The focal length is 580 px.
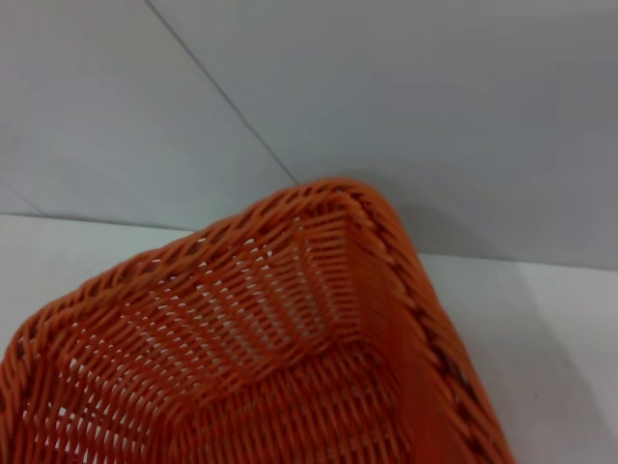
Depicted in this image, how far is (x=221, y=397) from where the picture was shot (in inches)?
16.57

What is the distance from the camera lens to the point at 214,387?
41.9 centimetres

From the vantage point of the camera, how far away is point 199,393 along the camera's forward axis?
0.420 meters
